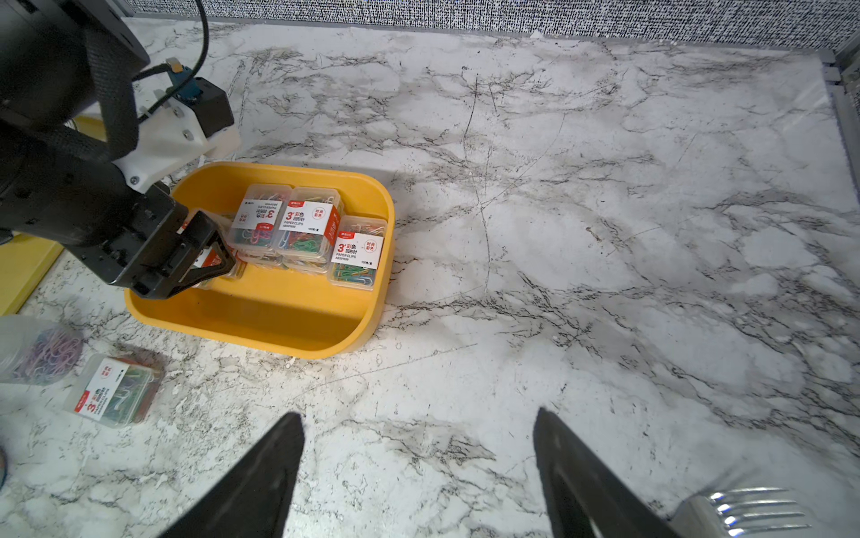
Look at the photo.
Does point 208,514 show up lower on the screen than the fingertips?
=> Yes
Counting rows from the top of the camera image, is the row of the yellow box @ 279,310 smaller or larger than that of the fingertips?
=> Smaller
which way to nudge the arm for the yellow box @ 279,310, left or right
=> Left
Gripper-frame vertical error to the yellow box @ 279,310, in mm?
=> Down: 98 mm
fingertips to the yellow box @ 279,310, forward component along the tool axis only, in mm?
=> Roughly 199 mm
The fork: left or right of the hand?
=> Right
